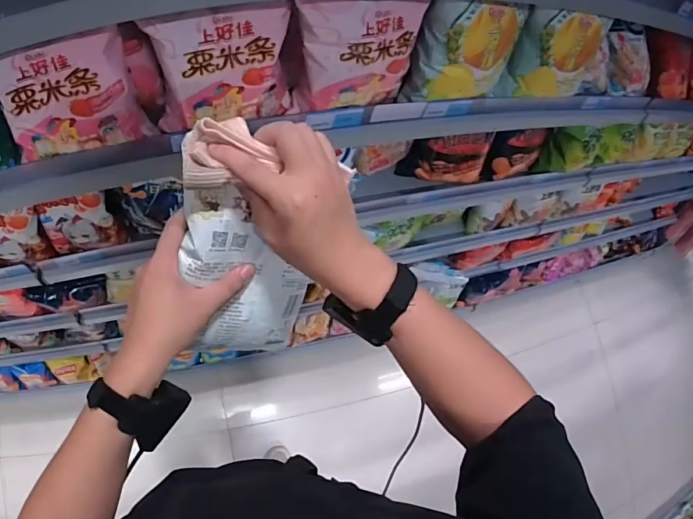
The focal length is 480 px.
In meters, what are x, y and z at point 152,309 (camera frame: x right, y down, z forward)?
(-0.165, 0.043, 0.386)

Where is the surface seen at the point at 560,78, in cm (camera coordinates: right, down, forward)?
(33.1, -25.3, 62.0)

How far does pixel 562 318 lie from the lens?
192.6 centimetres

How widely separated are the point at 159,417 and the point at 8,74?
37.2 centimetres

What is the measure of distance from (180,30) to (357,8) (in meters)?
0.180

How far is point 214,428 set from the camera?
4.993 ft

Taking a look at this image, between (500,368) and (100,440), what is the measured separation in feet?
1.165

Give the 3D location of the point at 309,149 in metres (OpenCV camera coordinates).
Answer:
(-0.027, -0.087, 0.374)

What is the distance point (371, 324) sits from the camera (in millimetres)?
422

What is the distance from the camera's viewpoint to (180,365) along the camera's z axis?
4.232ft

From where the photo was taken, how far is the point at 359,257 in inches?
15.27

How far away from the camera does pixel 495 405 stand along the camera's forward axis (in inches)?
15.84

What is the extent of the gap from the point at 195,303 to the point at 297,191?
0.138 meters

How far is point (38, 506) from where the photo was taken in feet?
1.021

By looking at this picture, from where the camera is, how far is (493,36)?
54.0cm

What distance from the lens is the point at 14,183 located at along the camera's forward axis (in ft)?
1.627
